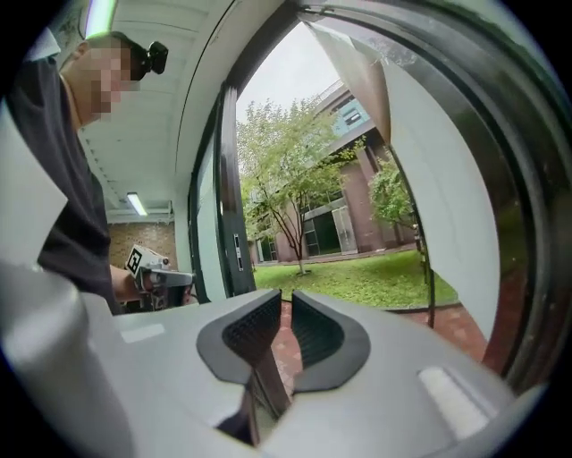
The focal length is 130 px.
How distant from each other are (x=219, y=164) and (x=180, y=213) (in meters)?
2.759

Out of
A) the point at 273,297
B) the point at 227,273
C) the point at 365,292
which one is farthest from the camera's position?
the point at 365,292

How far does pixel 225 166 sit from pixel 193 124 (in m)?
1.303

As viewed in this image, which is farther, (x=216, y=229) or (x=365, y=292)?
(x=365, y=292)

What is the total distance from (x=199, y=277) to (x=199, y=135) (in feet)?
6.396

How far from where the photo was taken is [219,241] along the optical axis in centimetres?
56.5

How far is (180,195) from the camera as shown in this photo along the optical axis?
2.562 m

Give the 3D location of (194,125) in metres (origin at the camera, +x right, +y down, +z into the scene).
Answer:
(-1.085, -1.166, 1.197)

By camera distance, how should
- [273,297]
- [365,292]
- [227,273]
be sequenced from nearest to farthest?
[273,297]
[227,273]
[365,292]

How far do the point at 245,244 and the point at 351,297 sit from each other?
233.4 centimetres

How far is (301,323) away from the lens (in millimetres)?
84

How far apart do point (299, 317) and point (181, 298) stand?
0.322 meters

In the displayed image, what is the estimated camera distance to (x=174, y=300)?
23.7cm

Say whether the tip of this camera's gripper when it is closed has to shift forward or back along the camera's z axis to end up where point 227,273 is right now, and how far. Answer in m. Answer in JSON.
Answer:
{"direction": "forward", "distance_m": 0.427}

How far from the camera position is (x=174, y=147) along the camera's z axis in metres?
1.390

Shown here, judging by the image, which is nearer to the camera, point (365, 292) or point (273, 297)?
point (273, 297)

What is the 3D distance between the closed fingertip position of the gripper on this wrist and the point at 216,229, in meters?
0.572

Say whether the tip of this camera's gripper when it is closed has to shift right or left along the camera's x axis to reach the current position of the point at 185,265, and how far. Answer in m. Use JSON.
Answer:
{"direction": "left", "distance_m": 2.110}

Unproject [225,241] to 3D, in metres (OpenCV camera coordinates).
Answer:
(-0.259, 0.073, 0.545)

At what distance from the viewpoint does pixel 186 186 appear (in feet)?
7.559

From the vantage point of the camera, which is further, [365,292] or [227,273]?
[365,292]

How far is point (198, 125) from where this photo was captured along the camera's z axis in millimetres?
1219

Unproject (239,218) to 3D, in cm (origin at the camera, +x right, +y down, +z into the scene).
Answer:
(-22.0, -2.8, 60.5)

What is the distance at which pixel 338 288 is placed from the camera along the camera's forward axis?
8.687ft

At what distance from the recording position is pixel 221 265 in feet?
1.825

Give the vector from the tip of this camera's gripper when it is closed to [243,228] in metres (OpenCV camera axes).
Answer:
(-0.192, -0.036, 0.502)

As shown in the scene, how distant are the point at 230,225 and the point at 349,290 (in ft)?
8.834
